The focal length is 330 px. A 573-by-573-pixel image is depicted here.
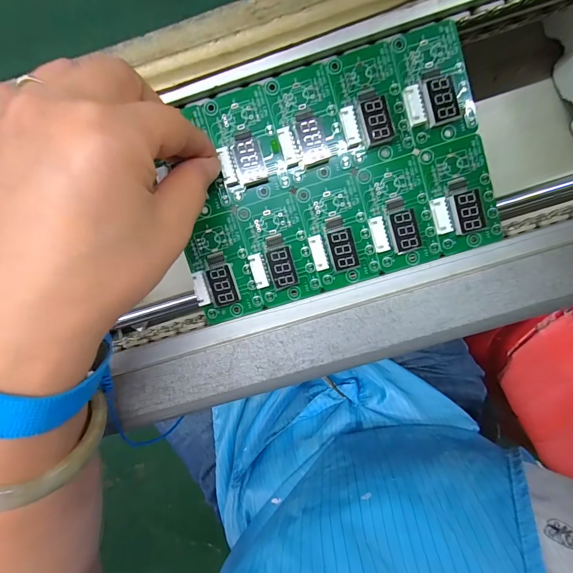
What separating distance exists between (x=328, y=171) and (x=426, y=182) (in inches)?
2.23

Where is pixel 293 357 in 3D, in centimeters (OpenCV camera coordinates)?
(0.4, 4.2, 19.6)

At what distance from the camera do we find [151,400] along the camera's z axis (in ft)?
0.66

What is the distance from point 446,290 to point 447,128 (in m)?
0.09

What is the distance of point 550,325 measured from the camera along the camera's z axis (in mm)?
506

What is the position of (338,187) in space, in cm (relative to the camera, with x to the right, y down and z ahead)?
(3.1, -5.8, 19.6)

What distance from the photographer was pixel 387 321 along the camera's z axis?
192 mm

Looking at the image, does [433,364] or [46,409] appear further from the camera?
[433,364]

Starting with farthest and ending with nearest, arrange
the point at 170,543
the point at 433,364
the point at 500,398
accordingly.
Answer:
the point at 170,543, the point at 500,398, the point at 433,364

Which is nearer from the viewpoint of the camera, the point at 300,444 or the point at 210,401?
the point at 210,401

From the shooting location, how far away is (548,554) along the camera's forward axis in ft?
0.50

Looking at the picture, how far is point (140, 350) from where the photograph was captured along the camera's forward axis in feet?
0.69

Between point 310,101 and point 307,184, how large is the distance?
46 mm

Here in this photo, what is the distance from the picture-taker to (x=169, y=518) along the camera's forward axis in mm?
1081

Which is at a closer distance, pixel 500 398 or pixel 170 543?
pixel 500 398

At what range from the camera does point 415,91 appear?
0.18 meters

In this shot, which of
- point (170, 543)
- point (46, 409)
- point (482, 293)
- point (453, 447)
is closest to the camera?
point (46, 409)

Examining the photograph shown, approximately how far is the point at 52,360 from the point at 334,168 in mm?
164

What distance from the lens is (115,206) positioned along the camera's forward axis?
0.11 meters

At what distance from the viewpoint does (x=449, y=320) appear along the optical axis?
0.19 meters

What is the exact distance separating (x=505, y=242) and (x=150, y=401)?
22.9 centimetres

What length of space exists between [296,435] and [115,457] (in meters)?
1.02

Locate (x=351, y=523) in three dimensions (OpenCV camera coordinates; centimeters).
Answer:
(3.3, 11.8, 16.7)
